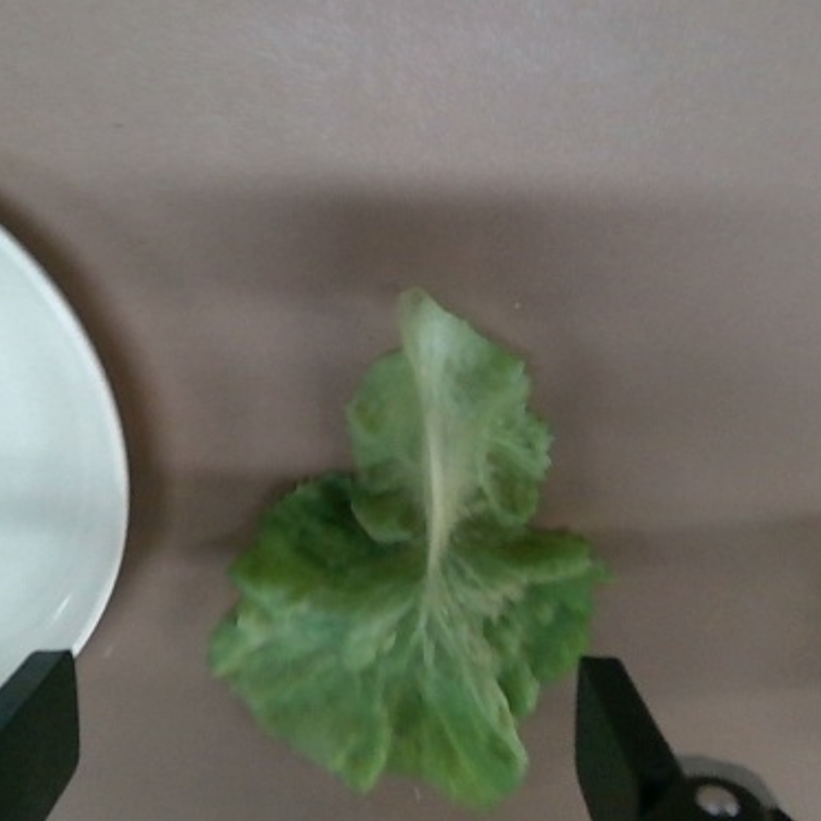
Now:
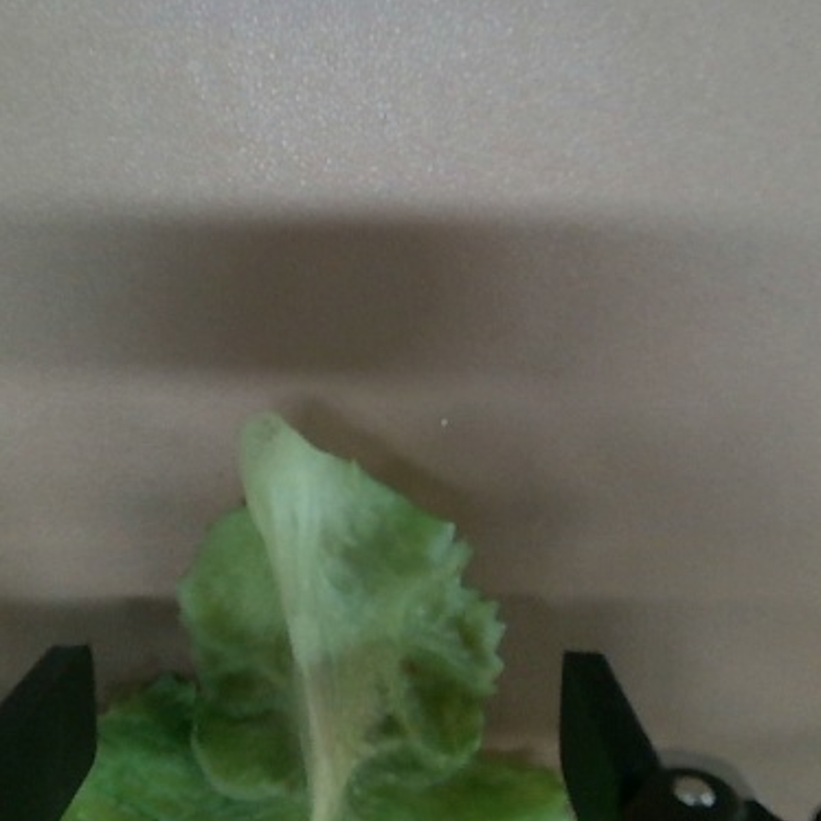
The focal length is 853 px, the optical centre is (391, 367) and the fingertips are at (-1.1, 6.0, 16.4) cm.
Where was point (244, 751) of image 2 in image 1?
[385, 512]
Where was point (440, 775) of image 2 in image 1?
[508, 534]
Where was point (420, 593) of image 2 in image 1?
[501, 410]
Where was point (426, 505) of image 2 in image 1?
[507, 351]
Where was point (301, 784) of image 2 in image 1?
[422, 532]
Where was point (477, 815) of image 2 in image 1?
[533, 556]
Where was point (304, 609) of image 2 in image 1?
[434, 407]
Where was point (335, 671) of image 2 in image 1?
[449, 450]
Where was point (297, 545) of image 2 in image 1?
[431, 367]
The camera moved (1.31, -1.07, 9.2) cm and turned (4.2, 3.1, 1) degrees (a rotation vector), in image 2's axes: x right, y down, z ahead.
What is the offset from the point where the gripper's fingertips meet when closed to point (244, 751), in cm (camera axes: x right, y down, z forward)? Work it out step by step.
Same point in image 1: (385, 512)
Lens distortion: small
Without the rotation = (385, 512) rotated by (-4.2, -3.1, -1) degrees = (341, 578)
Disparity in y = 578 − 751 = -173 px
Pixels from centre = 578 − 367 = 211 px
Depth = (focal length × move down − pixels from centre × move ahead) ÷ disparity = (853 × (-1.07) − 211 × 9.2) ÷ (-173) = (-912.71 − 1941.2) ÷ (-173) = -2853.91 ÷ (-173) = 16.5 cm
Right of the camera = (x − centre x) × depth ÷ focal length = (244 − 391) × 16.5 ÷ 853 = -2.8 cm
Down from the camera = (y − centre y) × depth ÷ focal length = (751 − 367) × 16.5 ÷ 853 = 7.4 cm
From the fingertips = (right, down, depth) − fingertips = (-2.8, 7.4, 16.5) − (-1.1, 6.0, 16.4) = (-1.7, 1.4, 0.1) cm
Would the fingertips close on that exact spot? maybe
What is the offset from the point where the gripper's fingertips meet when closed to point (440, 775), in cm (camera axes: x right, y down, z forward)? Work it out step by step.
Same point in image 1: (508, 534)
Lens distortion: small
Without the rotation = (508, 534) rotated by (-4.2, -3.1, -1) degrees = (466, 597)
Disparity in y = 597 − 775 = -178 px
Pixels from centre = 597 − 367 = 230 px
Depth = (focal length × move down − pixels from centre × move ahead) ÷ disparity = (853 × (-1.07) − 230 × 9.2) ÷ (-178) = (-912.71 − 2116) ÷ (-178) = -3028.71 ÷ (-178) = 17.0 cm
Right of the camera = (x − centre x) × depth ÷ focal length = (440 − 391) × 17.0 ÷ 853 = 1.0 cm
Down from the camera = (y − centre y) × depth ÷ focal length = (775 − 367) × 17.0 ÷ 853 = 8.1 cm
From the fingertips = (right, down, depth) − fingertips = (1.0, 8.1, 17.0) − (-1.1, 6.0, 16.4) = (2.1, 2.1, 0.6) cm
Would the fingertips close on that exact spot? no
